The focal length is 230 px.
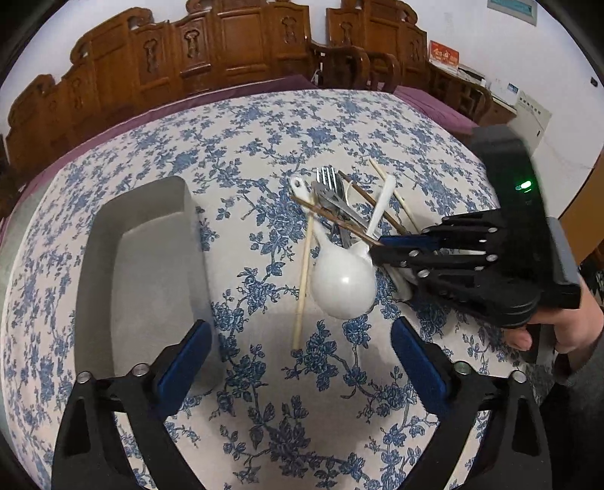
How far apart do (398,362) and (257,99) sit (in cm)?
59.7

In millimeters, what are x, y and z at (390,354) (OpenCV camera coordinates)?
(75, 83, 173)

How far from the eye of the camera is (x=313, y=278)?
196 millimetres

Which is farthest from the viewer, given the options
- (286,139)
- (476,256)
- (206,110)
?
(206,110)

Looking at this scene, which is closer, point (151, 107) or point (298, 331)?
point (298, 331)

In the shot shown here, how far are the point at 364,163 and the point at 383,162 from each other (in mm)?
35

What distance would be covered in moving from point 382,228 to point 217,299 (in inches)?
7.37

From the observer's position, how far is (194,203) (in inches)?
10.29

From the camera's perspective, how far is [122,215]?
214 millimetres

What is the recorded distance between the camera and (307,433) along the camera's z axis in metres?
0.138

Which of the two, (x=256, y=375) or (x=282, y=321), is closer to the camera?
(x=256, y=375)

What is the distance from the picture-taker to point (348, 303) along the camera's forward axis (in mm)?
179

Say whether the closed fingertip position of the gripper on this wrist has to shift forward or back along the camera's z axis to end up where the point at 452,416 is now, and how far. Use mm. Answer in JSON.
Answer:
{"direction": "back", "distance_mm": 85}

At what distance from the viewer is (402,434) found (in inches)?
5.26

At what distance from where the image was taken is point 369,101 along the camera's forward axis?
0.497 m

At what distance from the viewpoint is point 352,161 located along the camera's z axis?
0.319m

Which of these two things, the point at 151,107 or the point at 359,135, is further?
the point at 151,107

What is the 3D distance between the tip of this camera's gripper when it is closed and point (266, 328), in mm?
67

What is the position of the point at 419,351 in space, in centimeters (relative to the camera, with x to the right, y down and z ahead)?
(4.9, 4.0, 8.2)

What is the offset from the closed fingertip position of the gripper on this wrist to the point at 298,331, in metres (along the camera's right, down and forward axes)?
(-0.003, 0.026, 0.052)

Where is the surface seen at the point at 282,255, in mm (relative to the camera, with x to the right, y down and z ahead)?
(-18, -1, 224)

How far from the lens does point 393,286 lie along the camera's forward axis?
209 millimetres

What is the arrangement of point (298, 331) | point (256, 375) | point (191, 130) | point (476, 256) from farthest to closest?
point (191, 130)
point (298, 331)
point (256, 375)
point (476, 256)

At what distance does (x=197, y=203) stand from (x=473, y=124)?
1276mm

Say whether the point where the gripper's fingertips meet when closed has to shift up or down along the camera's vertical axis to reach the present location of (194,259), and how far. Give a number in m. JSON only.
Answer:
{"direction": "up", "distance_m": 0.032}

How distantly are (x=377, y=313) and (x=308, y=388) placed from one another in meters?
0.088
